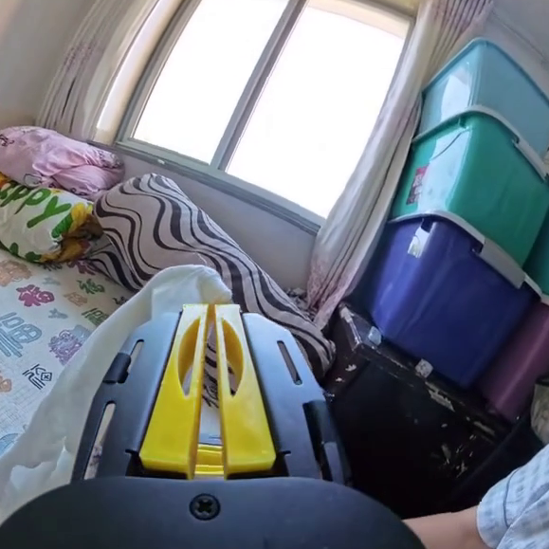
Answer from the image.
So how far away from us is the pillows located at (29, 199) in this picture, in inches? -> about 36.8 inches
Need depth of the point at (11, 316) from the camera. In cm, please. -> about 58.7 centimeters
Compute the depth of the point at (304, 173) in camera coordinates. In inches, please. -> about 66.0 inches
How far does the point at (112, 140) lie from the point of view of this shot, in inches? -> about 67.5 inches
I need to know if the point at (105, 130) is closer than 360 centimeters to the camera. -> yep
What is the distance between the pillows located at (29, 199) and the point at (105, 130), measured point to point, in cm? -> about 103.0 centimeters
